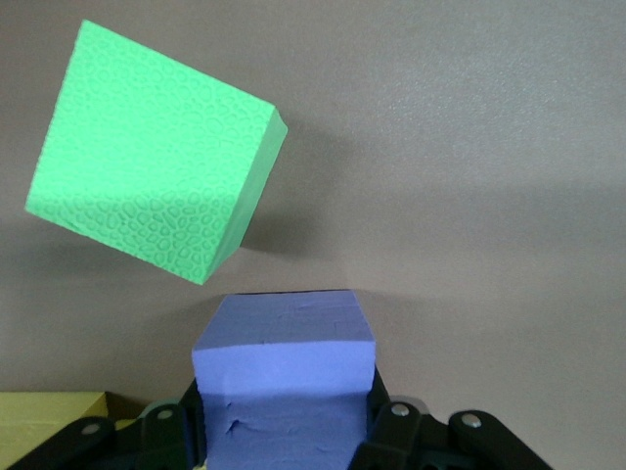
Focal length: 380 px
Let me check the distance from the spot at pixel column 172, row 323 to the purple block seen at column 283, row 377.
Around 8.7 cm
Judge whether the purple block seen at column 283, row 377 lies more than 16 cm away from the camera.
Nope
How distant is the spot at pixel column 152, row 336 from the spot at pixel column 540, row 309?
Around 19.3 cm
Length of the straight line joining the spot at pixel column 76, row 455 and the spot at pixel column 566, row 373?
Around 21.2 cm
Estimate how far from the lens the spot at pixel column 566, row 373 is.
Around 19.0 cm
